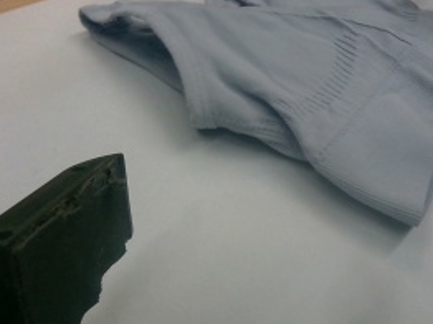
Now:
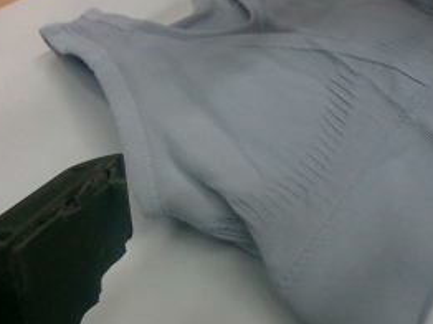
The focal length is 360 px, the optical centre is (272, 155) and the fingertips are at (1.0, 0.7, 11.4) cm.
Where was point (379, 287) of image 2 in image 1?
[394, 164]
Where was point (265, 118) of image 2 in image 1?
[289, 58]
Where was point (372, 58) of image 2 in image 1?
[369, 24]
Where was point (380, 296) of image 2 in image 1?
[397, 170]
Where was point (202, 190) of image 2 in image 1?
[244, 97]
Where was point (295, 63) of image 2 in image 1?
[307, 27]
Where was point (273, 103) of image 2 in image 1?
[294, 49]
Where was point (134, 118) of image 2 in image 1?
[185, 46]
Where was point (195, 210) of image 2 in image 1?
[240, 111]
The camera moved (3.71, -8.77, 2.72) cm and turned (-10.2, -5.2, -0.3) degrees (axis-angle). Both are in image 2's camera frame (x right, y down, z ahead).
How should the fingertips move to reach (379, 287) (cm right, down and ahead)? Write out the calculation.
In image 1: (394, 164)
Lens distortion: small
With the camera's turn undone = (394, 164) rotated by (10.2, 5.2, 0.3) degrees = (434, 99)
Parallax in y = 99 − 287 = -188 px
Pixels from centre = 99 − 155 = -56 px
Depth = (focal length × move down − pixels from centre × move ahead) / parallax = (360 × (-8.77) − (-56) × 2.72) / (-188) = (-3157.2 − (-152.32)) / (-188) = -3004.88 / (-188) = 16.0 cm
Right of the camera = (x − centre x) × depth / focal length = (379 − 272) × 16.0 / 360 = 4.8 cm
Down from the camera = (y − centre y) × depth / focal length = (287 − 155) × 16.0 / 360 = 5.9 cm
Offset = (right, down, depth) − fingertips = (4.8, 5.9, 16.0) − (1.0, 0.7, 11.4) = (3.8, 5.2, 4.6) cm
Between the fingers? no
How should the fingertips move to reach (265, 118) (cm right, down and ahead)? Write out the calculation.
In image 1: (289, 58)
Lens distortion: small
With the camera's turn undone = (289, 58) rotated by (10.2, 5.2, 0.3) degrees = (325, -16)
Parallax in y = -16 − 118 = -134 px
Pixels from centre = -16 − 155 = -171 px
Depth = (focal length × move down − pixels from centre × move ahead) / parallax = (360 × (-8.77) − (-171) × 2.72) / (-134) = (-3157.2 − (-465.12)) / (-134) = -2692.08 / (-134) = 20.1 cm
Right of the camera = (x − centre x) × depth / focal length = (265 − 272) × 20.1 / 360 = -0.4 cm
Down from the camera = (y − centre y) × depth / focal length = (118 − 155) × 20.1 / 360 = -2.1 cm
Offset = (right, down, depth) − fingertips = (-0.4, -2.1, 20.1) − (1.0, 0.7, 11.4) = (-1.4, -2.8, 8.7) cm
Between the fingers? no
